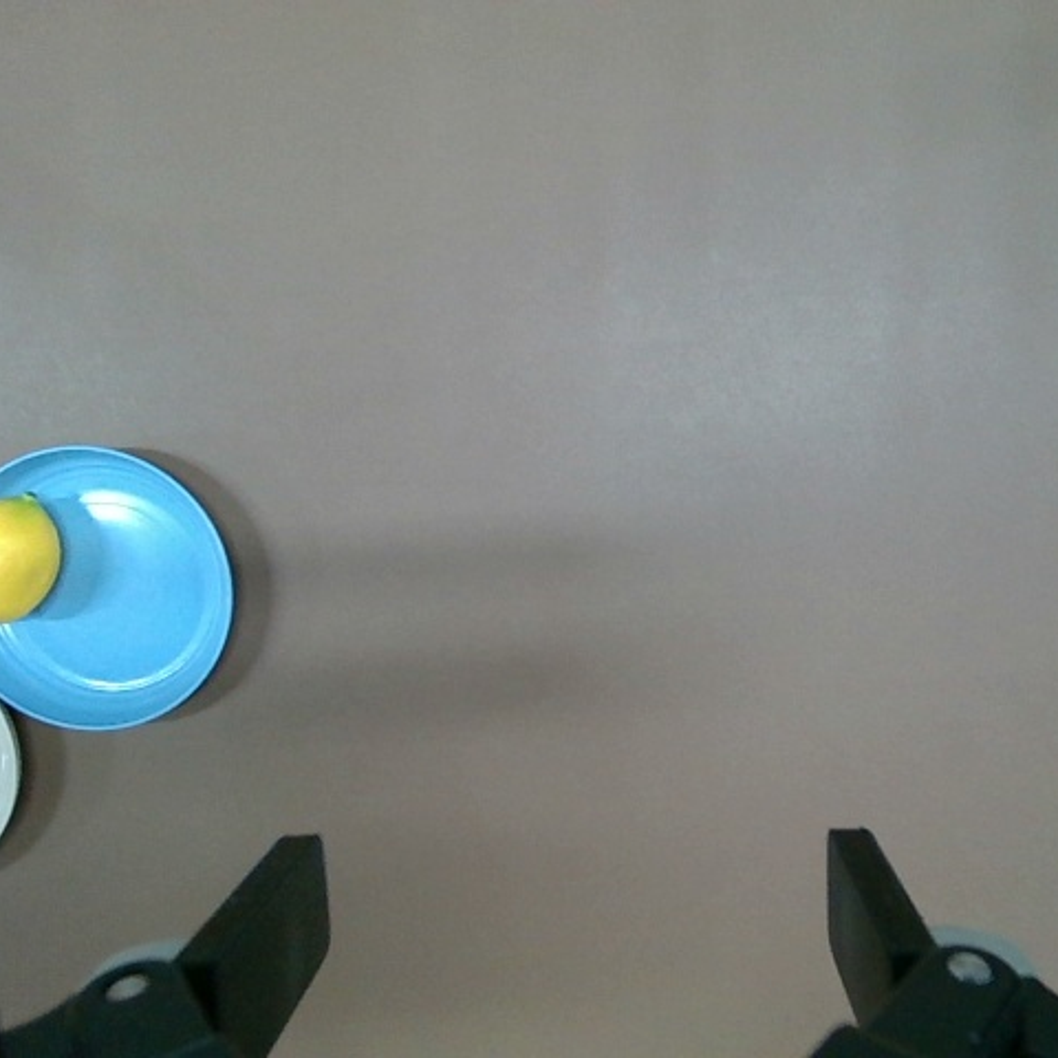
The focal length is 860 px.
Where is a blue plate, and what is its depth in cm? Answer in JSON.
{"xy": [124, 640], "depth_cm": 59.6}
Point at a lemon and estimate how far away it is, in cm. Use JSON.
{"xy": [1, 556], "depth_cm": 54.2}
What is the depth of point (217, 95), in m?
0.568
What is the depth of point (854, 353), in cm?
59.1
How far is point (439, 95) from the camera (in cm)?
57.0
